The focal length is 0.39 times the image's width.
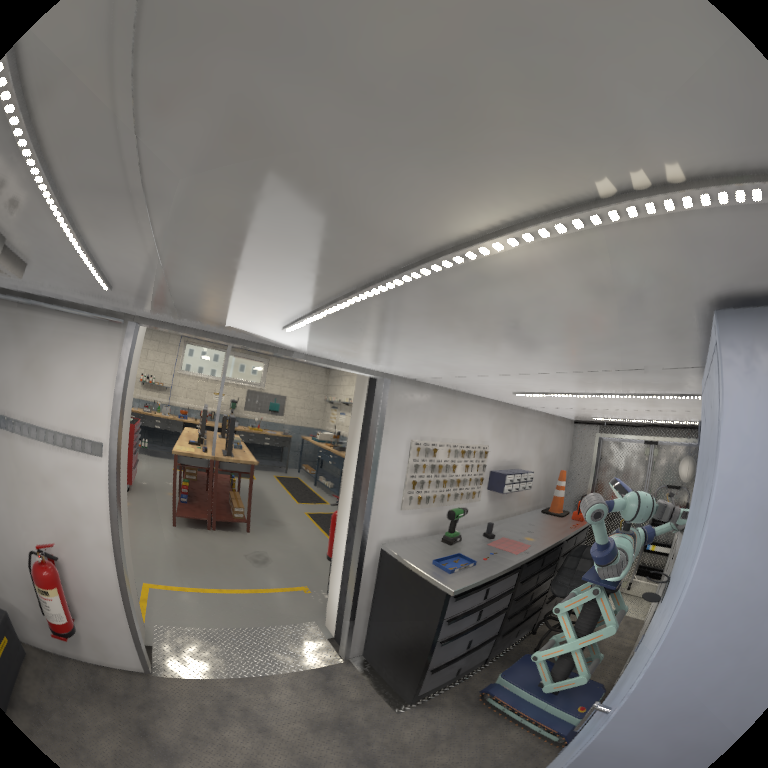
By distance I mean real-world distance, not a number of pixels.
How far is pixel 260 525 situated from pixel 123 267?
367.2 cm

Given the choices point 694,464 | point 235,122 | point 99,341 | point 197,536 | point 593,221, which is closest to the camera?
point 235,122

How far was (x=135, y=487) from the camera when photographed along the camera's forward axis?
314.5cm

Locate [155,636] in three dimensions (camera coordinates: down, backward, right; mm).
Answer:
(1564, -1008, -1415)

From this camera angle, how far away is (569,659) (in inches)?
34.28

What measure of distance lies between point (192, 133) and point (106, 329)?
1136 millimetres

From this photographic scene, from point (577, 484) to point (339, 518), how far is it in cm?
264.7

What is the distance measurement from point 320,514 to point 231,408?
3.273 meters

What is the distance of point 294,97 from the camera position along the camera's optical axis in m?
0.156

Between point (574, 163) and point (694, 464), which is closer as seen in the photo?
point (574, 163)

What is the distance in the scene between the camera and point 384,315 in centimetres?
68.6

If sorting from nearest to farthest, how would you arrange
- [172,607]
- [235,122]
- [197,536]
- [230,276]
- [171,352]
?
1. [235,122]
2. [230,276]
3. [172,607]
4. [197,536]
5. [171,352]

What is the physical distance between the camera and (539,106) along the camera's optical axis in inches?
5.25

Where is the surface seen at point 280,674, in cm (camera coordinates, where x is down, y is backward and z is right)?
(169.2, -110.6, -60.3)

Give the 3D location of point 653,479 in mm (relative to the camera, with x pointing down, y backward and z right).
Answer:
(973, -2107, 2745)

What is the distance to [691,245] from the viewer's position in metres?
0.193

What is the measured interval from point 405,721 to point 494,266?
1.994 metres

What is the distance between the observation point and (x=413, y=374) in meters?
1.492

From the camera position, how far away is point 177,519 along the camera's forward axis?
276.1 centimetres

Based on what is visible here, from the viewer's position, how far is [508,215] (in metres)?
0.276

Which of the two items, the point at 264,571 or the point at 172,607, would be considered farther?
the point at 264,571

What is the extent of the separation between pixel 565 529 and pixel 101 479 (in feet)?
9.434
